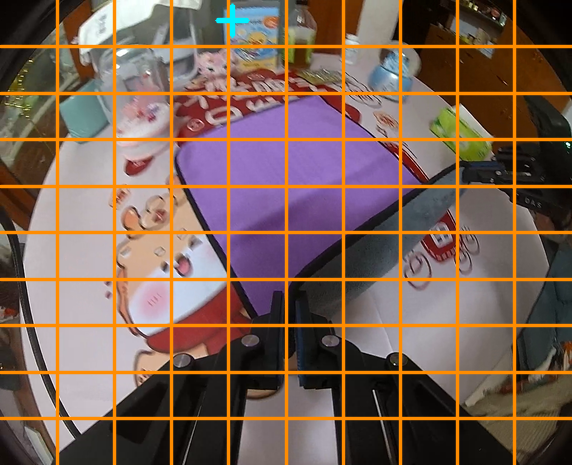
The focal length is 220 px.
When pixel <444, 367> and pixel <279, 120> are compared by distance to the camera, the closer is pixel <444, 367>.
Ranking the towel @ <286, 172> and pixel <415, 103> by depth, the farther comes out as pixel <415, 103>.
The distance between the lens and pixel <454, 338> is 7.4 inches.
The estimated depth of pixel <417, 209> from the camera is 6.6 inches.
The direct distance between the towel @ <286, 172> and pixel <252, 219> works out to 3.0 inches.
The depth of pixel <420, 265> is 8.8 inches.
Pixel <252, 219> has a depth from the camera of 9.0 inches.
